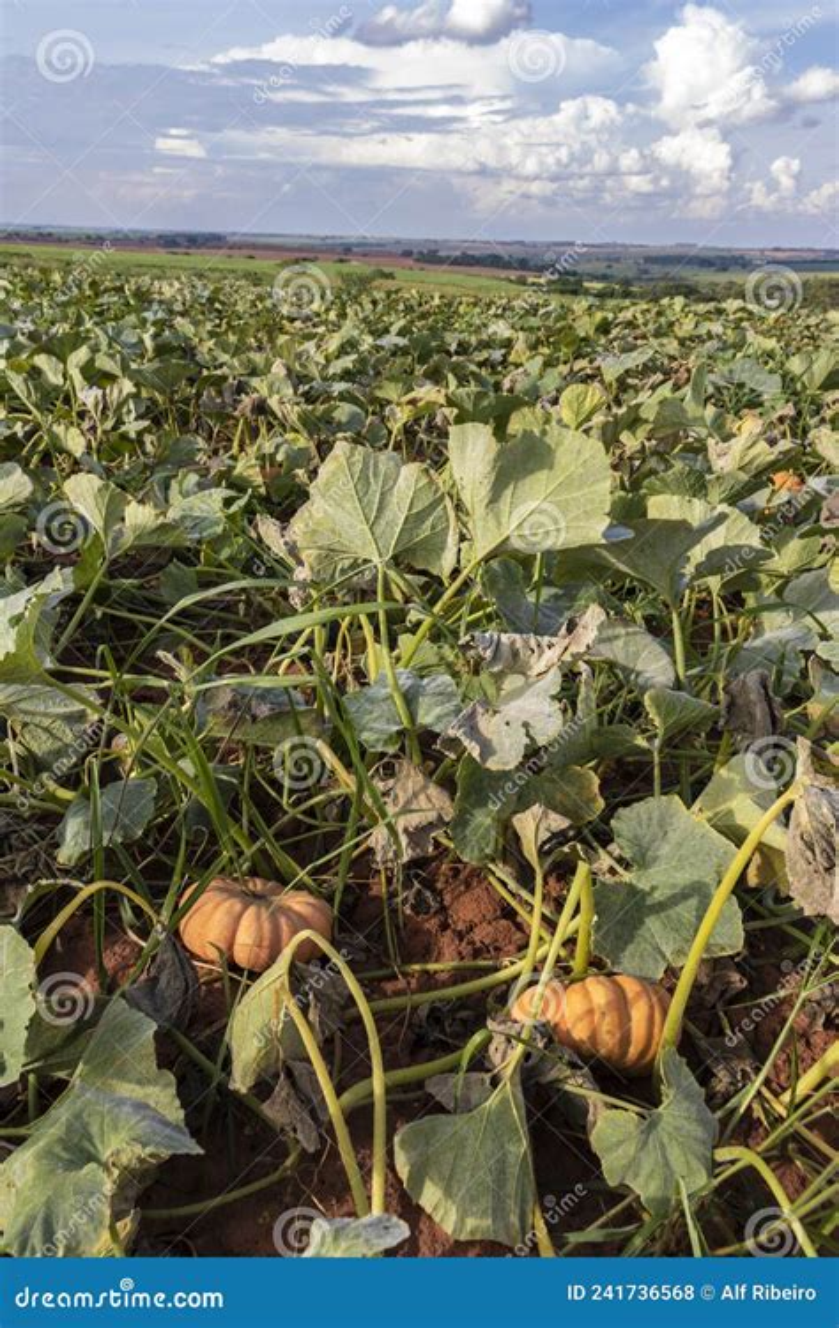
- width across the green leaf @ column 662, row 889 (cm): 22
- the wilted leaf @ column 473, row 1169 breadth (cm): 15
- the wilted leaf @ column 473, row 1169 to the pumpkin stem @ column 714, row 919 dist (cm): 39
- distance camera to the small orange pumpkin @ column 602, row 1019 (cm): 186
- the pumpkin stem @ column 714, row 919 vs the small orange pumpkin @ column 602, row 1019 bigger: pumpkin stem
